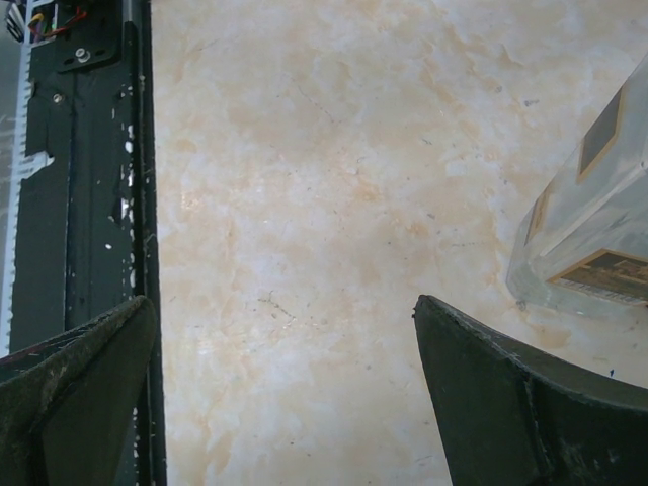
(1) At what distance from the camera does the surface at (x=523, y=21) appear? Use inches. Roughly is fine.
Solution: Approx. 14 inches.
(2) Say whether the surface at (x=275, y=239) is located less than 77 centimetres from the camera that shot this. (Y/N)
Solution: Y.
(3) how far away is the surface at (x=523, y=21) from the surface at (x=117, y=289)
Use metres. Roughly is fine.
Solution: Approx. 0.40 metres.
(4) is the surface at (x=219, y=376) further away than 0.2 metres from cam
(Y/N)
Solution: Y.
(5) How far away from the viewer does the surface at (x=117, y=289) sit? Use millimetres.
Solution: Approx. 352 millimetres.
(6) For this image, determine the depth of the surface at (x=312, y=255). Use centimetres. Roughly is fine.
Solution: Approx. 34 centimetres.
